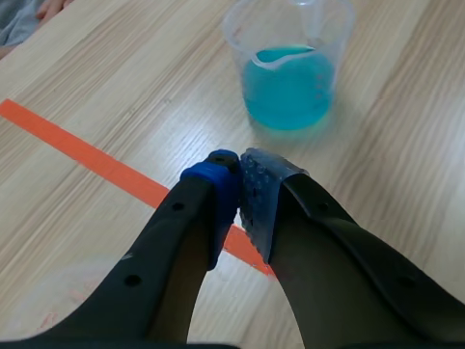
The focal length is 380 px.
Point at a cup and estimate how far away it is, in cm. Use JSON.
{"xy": [287, 32], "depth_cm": 32.7}
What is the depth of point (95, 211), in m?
0.307
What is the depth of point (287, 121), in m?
0.304
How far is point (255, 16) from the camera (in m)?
0.309
